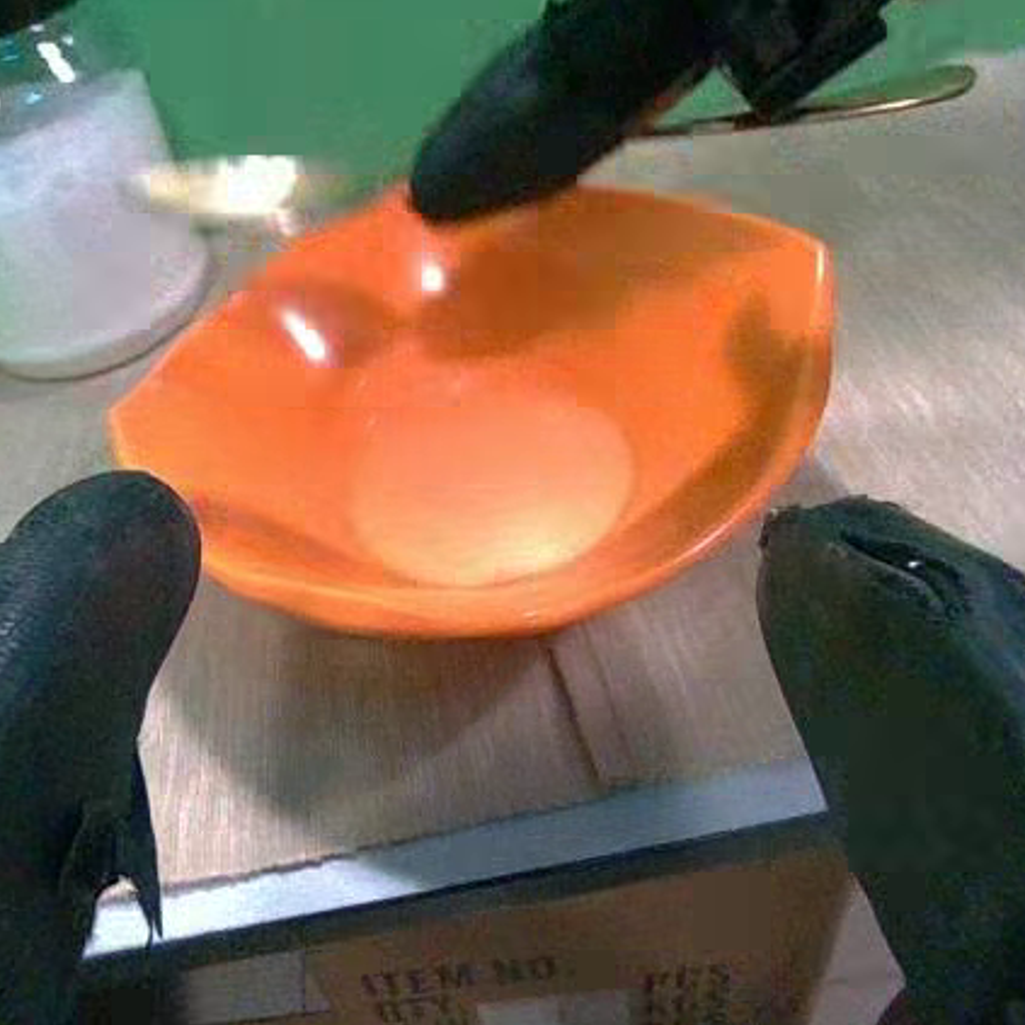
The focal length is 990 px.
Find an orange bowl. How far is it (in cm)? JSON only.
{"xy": [483, 427], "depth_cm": 30.5}
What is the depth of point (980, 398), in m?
0.289
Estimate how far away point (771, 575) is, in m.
0.099
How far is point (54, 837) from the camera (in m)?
0.068
